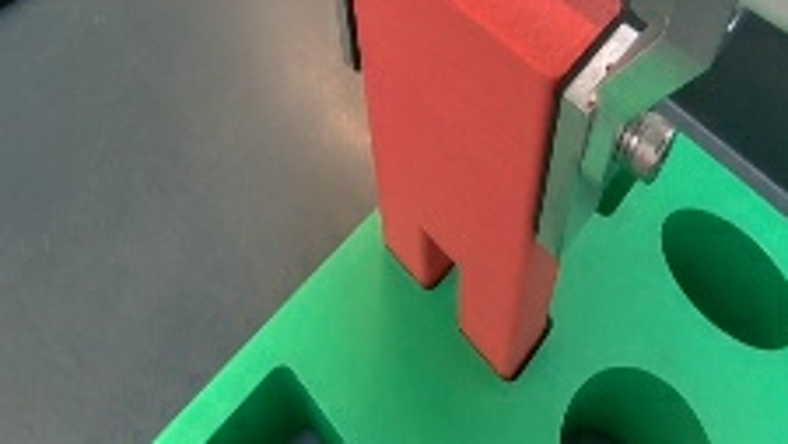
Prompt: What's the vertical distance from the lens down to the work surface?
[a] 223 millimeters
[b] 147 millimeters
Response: a

